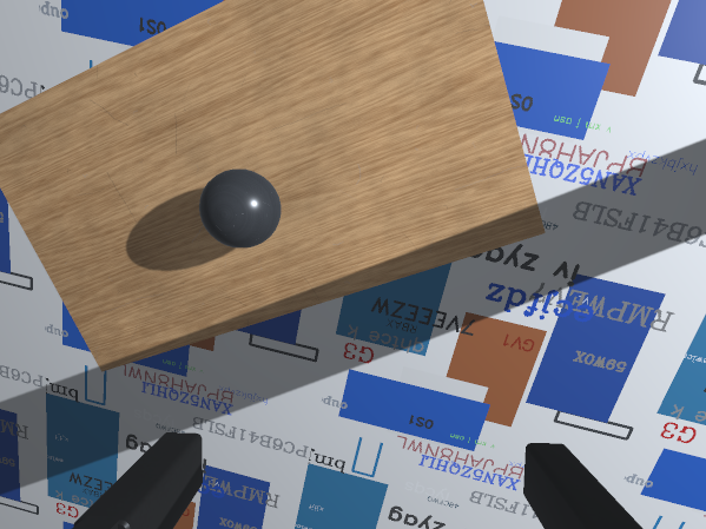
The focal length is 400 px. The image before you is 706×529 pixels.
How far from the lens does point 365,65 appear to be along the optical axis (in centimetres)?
29.5

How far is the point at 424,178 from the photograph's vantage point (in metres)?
0.311

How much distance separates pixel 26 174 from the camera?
13.97 inches

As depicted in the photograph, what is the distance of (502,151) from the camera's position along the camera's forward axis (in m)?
0.298

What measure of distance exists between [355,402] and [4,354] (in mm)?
360

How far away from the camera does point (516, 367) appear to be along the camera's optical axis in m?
0.341

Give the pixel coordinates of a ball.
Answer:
[239, 209]

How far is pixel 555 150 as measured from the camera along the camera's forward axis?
0.961 ft

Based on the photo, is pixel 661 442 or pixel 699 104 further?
pixel 661 442

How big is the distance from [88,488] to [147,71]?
0.438 meters

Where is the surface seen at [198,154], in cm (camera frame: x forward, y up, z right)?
(33.0, 9.0, -12.7)

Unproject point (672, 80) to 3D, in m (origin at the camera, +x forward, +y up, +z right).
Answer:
(0.272, 0.126, 0.219)

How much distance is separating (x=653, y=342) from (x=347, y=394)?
0.260 metres

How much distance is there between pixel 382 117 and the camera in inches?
11.93

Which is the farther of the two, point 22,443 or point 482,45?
point 22,443

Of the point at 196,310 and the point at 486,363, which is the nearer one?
the point at 486,363

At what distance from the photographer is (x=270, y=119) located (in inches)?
12.38

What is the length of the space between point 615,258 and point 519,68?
16.1cm
